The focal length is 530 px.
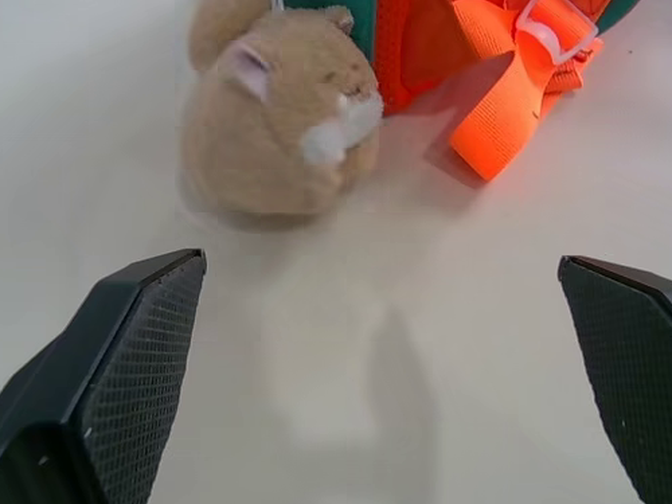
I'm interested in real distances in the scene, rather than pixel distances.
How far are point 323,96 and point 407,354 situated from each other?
0.288 feet

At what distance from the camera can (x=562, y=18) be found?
20.1cm

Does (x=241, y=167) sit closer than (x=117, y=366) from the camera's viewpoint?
No

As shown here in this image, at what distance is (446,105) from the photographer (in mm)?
238

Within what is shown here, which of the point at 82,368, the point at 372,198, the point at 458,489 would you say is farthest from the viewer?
the point at 372,198

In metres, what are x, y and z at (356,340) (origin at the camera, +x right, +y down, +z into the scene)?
(0.007, 0.030, 0.180)

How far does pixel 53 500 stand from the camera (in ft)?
0.20

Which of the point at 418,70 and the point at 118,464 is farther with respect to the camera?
the point at 418,70

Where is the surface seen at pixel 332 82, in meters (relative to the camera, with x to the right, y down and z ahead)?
(-0.001, -0.054, 0.166)

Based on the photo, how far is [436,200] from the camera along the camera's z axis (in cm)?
20.9

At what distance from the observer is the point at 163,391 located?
0.08 m

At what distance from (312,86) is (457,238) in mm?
79

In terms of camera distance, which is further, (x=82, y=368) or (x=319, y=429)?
(x=319, y=429)

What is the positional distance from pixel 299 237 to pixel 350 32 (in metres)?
0.08

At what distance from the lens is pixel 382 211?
206 mm

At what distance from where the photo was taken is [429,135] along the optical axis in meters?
0.23

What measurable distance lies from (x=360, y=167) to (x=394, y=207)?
25 millimetres

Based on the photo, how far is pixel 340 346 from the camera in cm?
17.9

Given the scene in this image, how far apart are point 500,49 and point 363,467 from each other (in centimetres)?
15.9

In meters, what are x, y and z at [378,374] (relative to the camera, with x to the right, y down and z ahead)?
(0.014, 0.040, 0.173)

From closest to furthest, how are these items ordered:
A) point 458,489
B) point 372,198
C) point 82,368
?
point 82,368, point 458,489, point 372,198

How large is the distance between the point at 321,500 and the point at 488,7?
0.592 feet

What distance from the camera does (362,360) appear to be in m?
0.18
